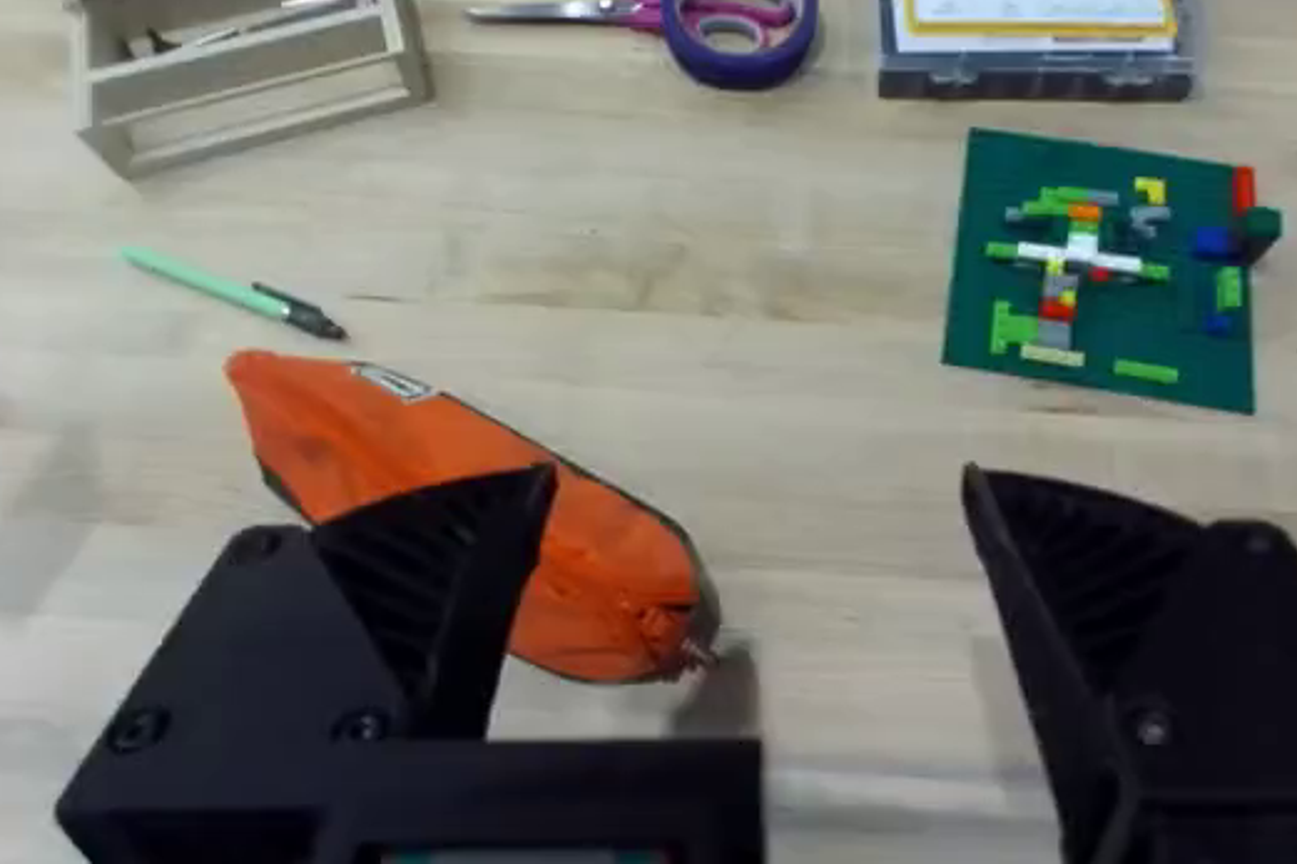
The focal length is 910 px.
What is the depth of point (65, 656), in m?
0.425
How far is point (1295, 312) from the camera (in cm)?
49.8
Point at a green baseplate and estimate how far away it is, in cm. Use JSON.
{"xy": [1141, 319], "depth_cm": 49.0}
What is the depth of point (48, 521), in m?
0.452
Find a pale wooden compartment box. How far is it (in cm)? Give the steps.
Location: (299, 56)
Edge pixels: (72, 74), (422, 52)
Size in pixels = √((422 - 72)² + (74 - 52)²) = 351 px
Real size ≈ 19.6 cm
Depth = focal length · real size / size in pixels = 910 · 19.6 / 351 = 50.8 cm
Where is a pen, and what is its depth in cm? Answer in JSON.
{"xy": [260, 300], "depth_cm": 49.6}
